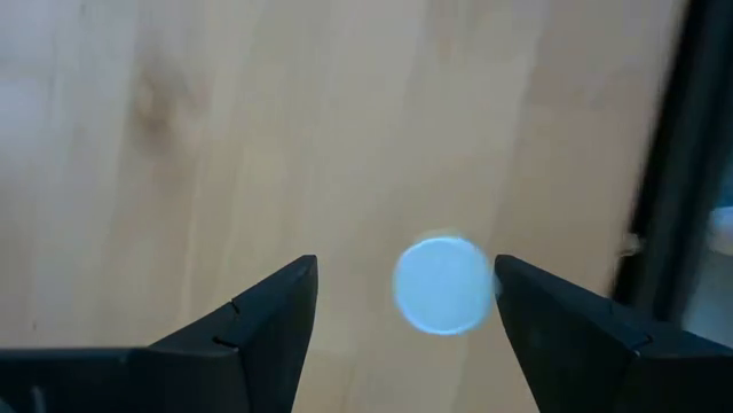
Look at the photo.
The white cap seen at 442,285 appears at a camera distance of 10 cm.
The true width of the white cap seen at 442,285 is 3 cm.
